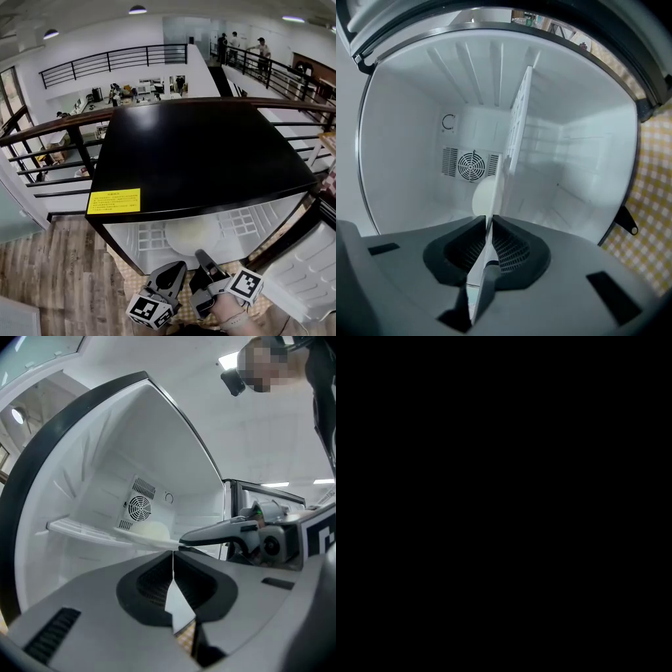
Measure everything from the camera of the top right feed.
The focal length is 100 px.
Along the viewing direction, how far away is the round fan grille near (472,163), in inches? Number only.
10.7

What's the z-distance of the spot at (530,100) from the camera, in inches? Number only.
7.1

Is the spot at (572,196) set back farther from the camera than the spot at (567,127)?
No.

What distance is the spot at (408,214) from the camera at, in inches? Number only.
7.0

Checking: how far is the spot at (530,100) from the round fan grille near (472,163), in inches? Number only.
8.4

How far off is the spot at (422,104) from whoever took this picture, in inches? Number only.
6.6

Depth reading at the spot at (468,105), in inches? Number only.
9.2

